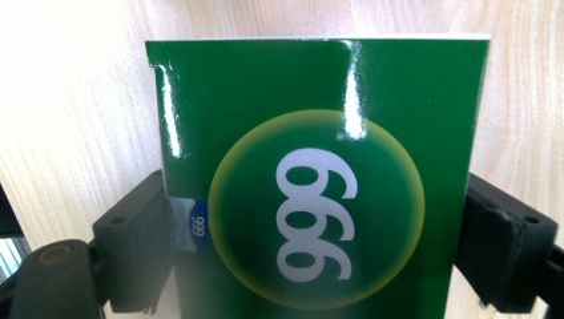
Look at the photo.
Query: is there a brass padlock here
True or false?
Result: false
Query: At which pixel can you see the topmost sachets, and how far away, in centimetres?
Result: not in the image
Query: Find the depth of the spot at (498, 85). [centimetres] No need to be exact.
Result: 14 centimetres
